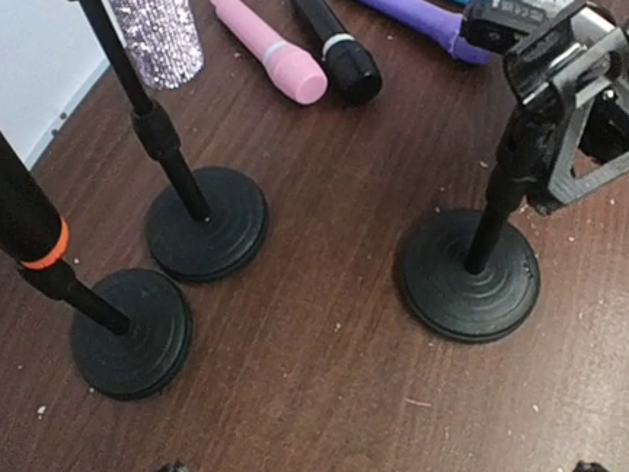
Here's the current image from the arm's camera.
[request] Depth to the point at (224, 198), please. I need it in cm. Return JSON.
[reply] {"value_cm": 41.4}
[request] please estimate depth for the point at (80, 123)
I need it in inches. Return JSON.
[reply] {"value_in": 20.1}
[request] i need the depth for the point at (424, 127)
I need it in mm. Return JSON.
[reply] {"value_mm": 449}
